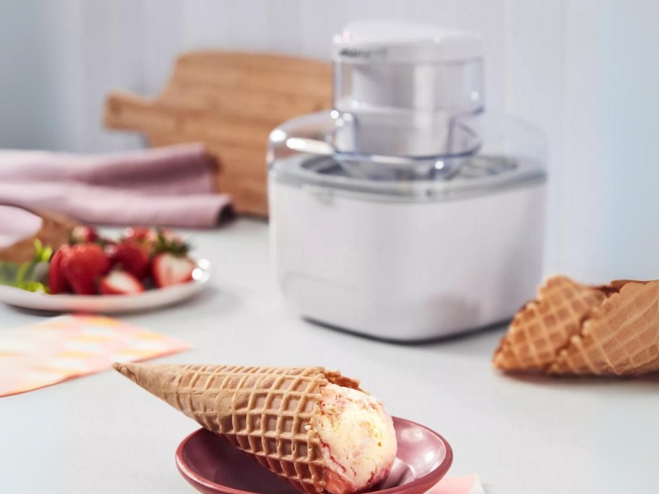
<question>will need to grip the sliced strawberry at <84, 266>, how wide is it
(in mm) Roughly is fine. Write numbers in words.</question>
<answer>Thirty-eight millimetres.</answer>
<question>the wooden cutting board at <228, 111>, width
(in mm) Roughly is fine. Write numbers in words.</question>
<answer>Two hundred thirty-five millimetres.</answer>
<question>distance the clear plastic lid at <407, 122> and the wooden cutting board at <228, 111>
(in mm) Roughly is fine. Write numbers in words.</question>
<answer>Five hundred sixteen millimetres.</answer>
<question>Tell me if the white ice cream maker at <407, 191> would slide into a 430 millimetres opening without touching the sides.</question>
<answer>Yes.</answer>
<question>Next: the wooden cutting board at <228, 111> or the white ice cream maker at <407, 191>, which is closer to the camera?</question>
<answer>The white ice cream maker.</answer>
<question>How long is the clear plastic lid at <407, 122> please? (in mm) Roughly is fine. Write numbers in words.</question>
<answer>One hundred ninety-six millimetres.</answer>
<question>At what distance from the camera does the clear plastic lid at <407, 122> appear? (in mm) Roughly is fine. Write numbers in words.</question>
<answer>One thousand ninety-seven millimetres.</answer>
